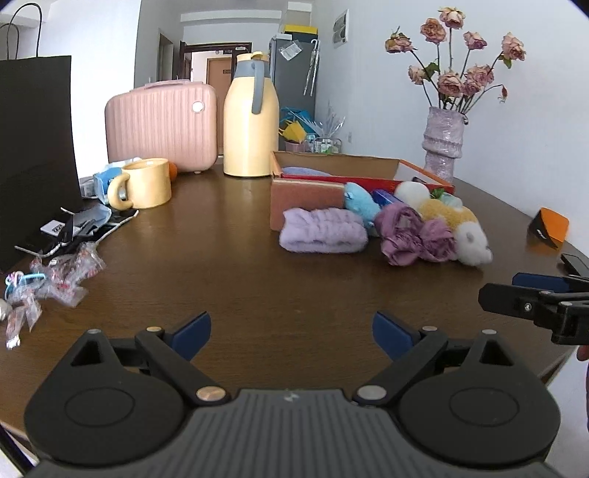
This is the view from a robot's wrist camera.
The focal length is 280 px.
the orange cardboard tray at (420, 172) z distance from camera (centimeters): 54.8
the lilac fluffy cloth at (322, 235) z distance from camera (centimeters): 31.9
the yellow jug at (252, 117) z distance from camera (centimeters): 57.6
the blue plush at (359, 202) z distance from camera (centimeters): 35.8
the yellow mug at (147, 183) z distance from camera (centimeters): 43.4
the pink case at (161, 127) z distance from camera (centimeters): 57.5
